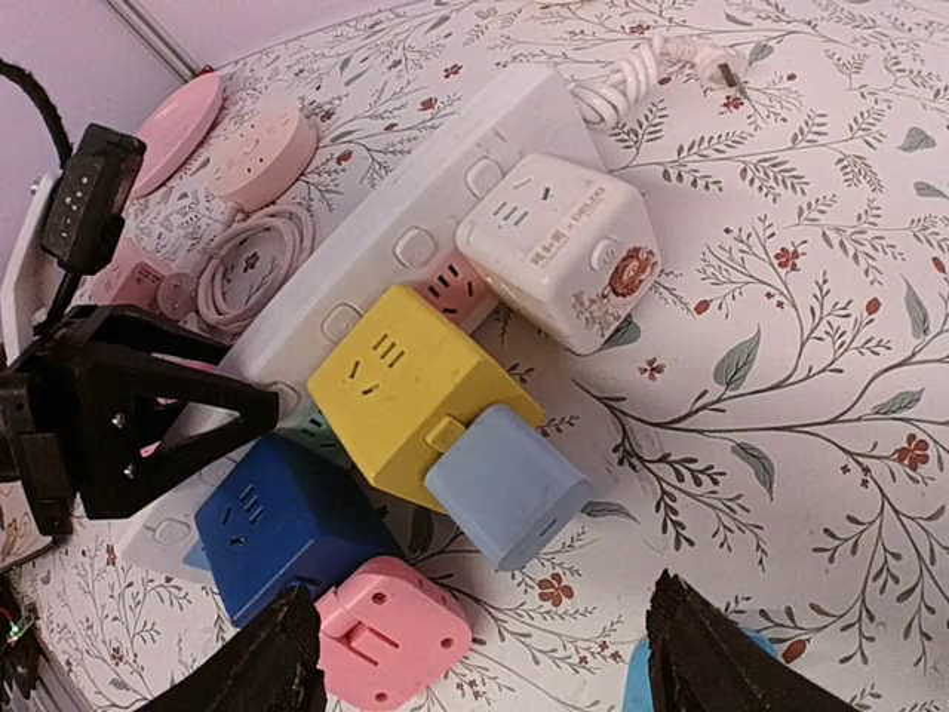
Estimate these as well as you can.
Prompt: From the point of view of a person staring straight into this camera, is the blue cube near 275,527 toward their right or left?
Response: Right

Prompt: To approach the blue cube near 275,527 from its side facing away from the gripper, should you come in from the right or left, in the camera's view?
Response: Left

